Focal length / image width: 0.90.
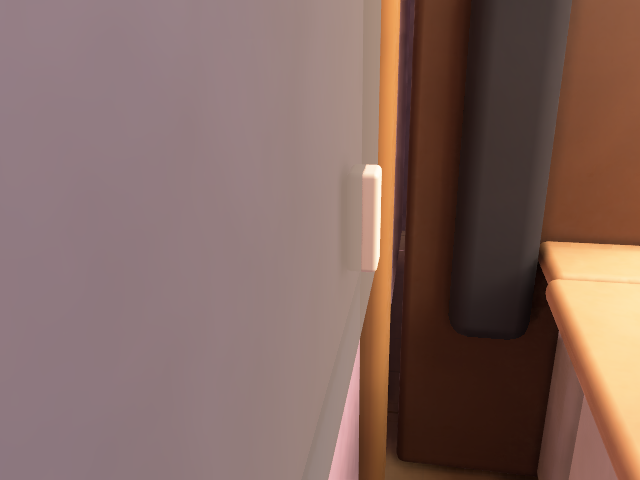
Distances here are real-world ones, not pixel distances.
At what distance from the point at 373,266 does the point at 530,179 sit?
709 millimetres

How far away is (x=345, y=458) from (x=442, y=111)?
0.982 meters

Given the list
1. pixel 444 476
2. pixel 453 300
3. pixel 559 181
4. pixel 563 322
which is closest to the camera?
pixel 563 322

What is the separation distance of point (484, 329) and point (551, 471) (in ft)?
1.726

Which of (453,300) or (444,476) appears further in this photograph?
(444,476)

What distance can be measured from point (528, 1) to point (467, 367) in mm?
1149

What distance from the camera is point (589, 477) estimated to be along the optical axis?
1457 mm

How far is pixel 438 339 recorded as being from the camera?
1.937 metres

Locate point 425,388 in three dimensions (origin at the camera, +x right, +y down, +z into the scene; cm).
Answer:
(36.8, 51.8, 201.6)

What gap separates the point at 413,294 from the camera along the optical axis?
1.893 m

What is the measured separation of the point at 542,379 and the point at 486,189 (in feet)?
2.386

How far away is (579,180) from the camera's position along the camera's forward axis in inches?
65.65

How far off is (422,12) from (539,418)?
4.524ft

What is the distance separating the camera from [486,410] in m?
2.003

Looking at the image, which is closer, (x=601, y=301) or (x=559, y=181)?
(x=601, y=301)

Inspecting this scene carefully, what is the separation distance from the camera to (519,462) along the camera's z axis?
80.98 inches

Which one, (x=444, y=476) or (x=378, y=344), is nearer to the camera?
(x=378, y=344)

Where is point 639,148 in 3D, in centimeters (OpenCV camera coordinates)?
(88.9, -25.5, 160.7)

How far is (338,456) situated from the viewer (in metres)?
1.247

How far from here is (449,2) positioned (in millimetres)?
1560

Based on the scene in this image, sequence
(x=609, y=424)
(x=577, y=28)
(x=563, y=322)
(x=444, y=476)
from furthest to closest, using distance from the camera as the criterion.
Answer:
1. (x=444, y=476)
2. (x=577, y=28)
3. (x=563, y=322)
4. (x=609, y=424)

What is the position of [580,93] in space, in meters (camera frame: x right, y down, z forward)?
(0.714, -0.402, 1.583)

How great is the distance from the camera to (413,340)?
195.5cm
